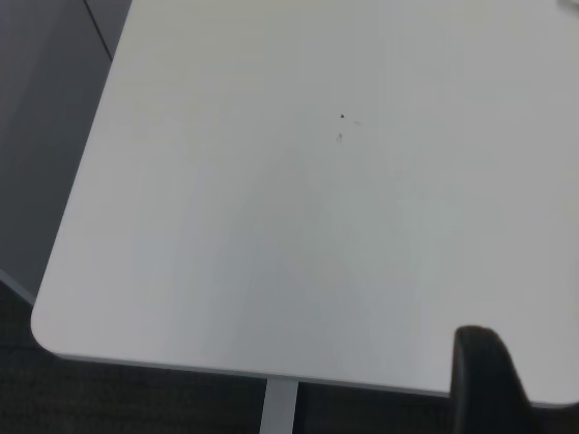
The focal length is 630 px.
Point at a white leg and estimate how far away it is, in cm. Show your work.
Location: (277, 427)
Endpoints: (261, 422), (292, 425)
Size in the image = sqrt((292 - 261)**2 + (425 - 422)**2) = 31 px
Real size ~ 5.7 cm
Distance from the camera = focal length * real size / size in the image = 630 * 5.7 / 31 = 115.8 cm
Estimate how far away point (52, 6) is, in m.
0.950
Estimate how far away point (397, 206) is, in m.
0.527
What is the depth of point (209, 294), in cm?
49.5
